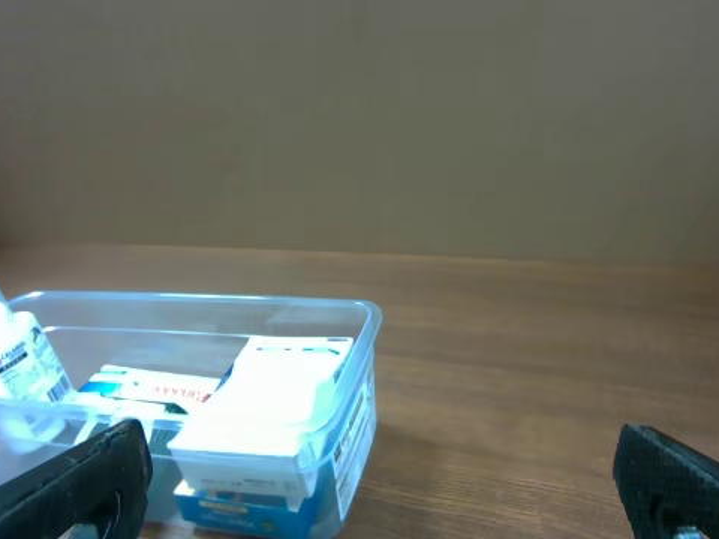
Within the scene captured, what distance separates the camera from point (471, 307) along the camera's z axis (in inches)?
20.11

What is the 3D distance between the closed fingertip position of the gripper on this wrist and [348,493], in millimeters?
226

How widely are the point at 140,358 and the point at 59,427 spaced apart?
152 millimetres

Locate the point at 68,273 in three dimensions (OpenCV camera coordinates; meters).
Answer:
(-0.424, 0.005, 0.741)

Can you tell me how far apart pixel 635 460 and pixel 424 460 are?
0.869 feet

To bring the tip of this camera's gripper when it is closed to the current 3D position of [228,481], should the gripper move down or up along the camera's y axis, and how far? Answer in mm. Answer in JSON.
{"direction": "down", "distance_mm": 78}

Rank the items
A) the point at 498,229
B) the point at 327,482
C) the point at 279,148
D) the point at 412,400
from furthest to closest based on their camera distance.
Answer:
the point at 279,148
the point at 498,229
the point at 412,400
the point at 327,482

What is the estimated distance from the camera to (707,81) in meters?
0.45

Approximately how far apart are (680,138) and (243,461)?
510mm

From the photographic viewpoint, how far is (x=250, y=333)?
388 mm

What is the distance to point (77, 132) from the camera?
0.75m

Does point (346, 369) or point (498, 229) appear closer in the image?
point (346, 369)

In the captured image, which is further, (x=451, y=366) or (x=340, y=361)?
(x=451, y=366)

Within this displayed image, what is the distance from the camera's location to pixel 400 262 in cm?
63.2

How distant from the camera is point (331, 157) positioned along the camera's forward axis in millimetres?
627

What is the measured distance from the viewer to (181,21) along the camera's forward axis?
2.004ft

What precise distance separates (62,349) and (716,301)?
62.0cm

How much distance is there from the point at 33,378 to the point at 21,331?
35 millimetres

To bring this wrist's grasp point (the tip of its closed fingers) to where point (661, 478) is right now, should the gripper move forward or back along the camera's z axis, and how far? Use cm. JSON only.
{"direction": "back", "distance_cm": 1.8}

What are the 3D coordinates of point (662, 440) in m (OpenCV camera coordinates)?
(0.052, 0.029, 0.079)

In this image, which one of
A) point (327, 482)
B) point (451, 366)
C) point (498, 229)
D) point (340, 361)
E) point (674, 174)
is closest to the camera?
point (327, 482)

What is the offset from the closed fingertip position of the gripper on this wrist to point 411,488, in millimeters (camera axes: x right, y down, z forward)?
(27, 108, 218)

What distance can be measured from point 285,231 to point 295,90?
19.9cm

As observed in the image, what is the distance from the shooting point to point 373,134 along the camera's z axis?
593 mm

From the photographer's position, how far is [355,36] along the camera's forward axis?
54.5 centimetres

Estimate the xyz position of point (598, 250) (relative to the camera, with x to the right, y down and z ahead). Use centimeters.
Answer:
(28.8, -2.3, 56.3)
